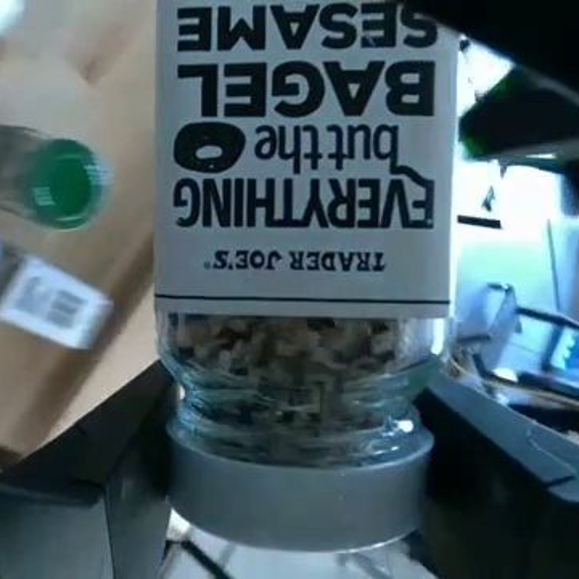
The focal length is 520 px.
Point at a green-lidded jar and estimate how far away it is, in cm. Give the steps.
Pixel: (39, 176)
Edge pixels: (17, 213), (47, 135)
Size in pixels = √((47 − 17)² + (213 − 135)²) = 84 px
Physical size ≈ 4.1 cm
Distance = focal length × physical size ÷ size in pixels = 520 × 4.1 ÷ 84 = 25.4 cm
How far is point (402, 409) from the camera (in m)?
0.075
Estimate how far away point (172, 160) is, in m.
0.075
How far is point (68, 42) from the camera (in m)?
0.344
